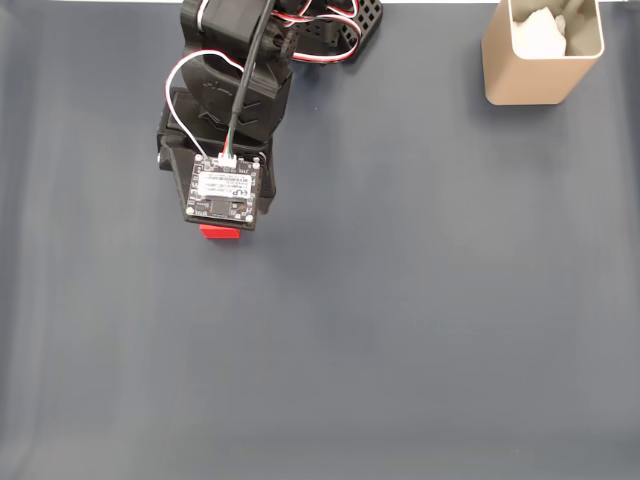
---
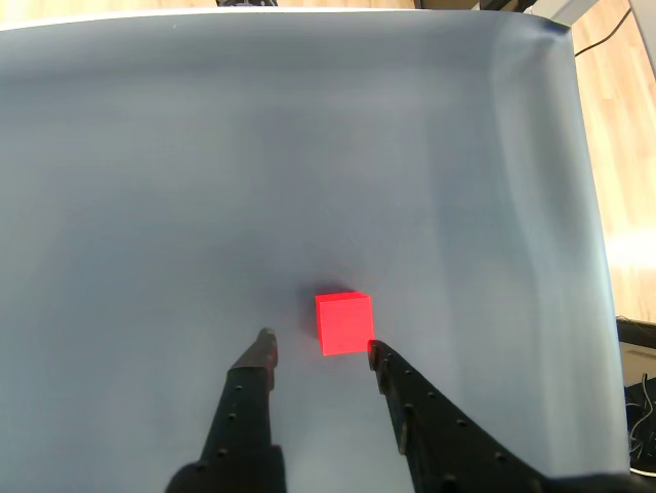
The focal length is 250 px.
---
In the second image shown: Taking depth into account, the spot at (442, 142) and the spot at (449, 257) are 8.3 cm apart.
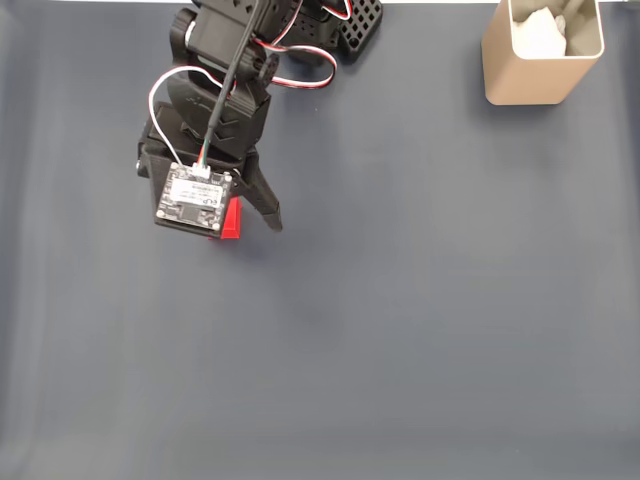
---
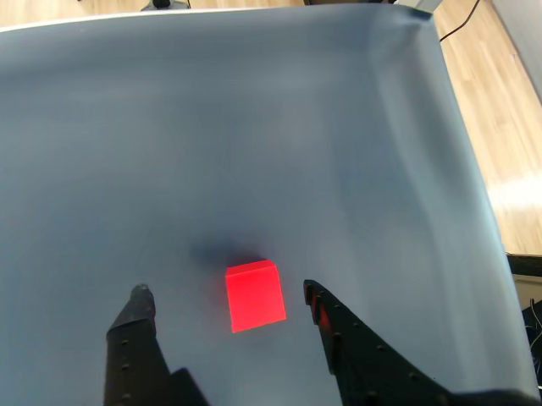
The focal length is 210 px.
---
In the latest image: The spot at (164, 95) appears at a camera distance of 17.1 cm.
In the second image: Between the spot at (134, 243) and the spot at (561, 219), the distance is 29.8 cm.
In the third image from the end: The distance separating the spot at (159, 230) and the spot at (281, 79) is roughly 12.8 cm.
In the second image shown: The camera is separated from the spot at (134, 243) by 15.6 cm.
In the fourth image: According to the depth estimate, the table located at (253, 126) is 17.9 cm from the camera.
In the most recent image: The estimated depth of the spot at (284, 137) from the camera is 18.2 cm.
